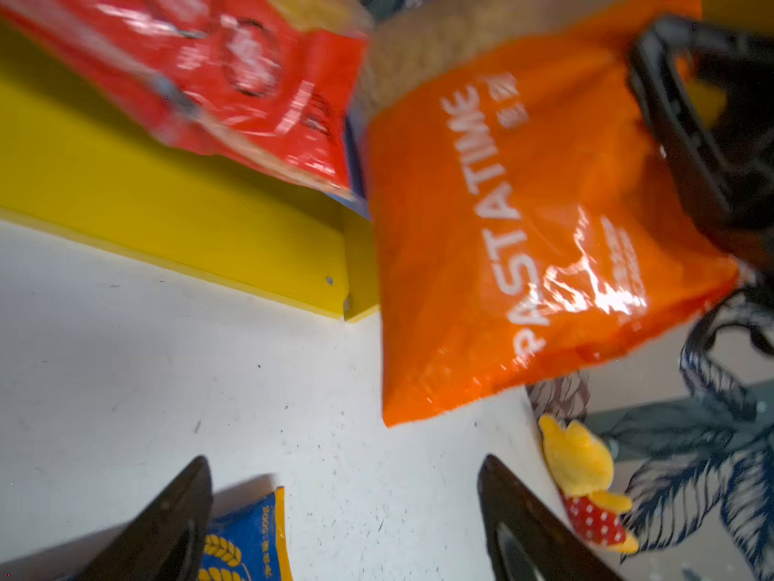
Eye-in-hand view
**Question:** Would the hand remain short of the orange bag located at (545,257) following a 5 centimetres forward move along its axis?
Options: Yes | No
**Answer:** Yes

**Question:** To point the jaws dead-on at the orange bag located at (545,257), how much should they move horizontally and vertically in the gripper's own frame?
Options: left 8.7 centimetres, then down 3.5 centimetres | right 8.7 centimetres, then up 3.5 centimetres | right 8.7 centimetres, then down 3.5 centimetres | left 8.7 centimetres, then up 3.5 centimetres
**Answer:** right 8.7 centimetres, then up 3.5 centimetres

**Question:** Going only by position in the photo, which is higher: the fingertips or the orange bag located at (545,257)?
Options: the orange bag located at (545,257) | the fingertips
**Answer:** the orange bag located at (545,257)

